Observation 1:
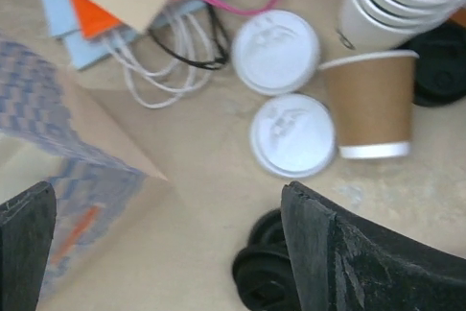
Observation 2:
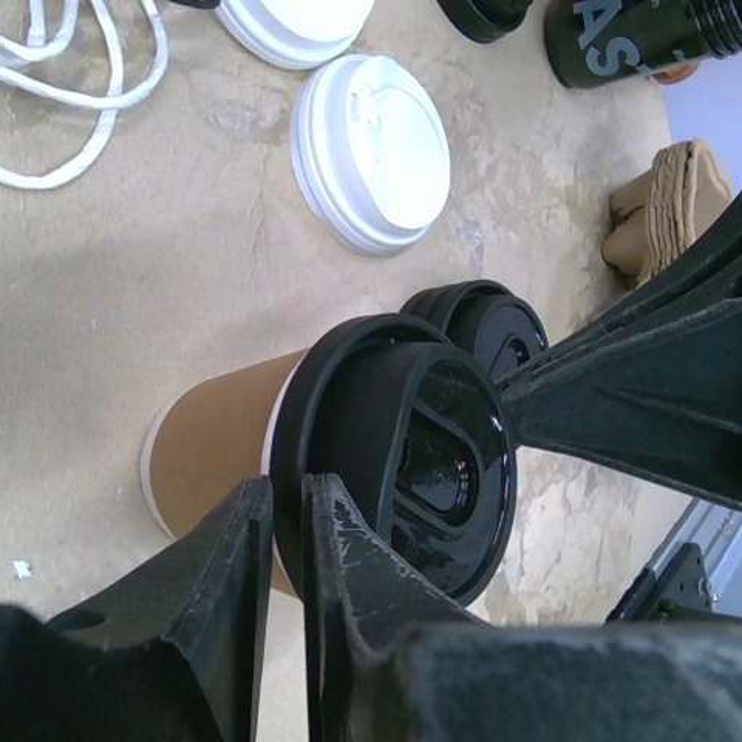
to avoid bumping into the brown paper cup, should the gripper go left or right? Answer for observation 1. Left.
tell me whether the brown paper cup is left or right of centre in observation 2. Left.
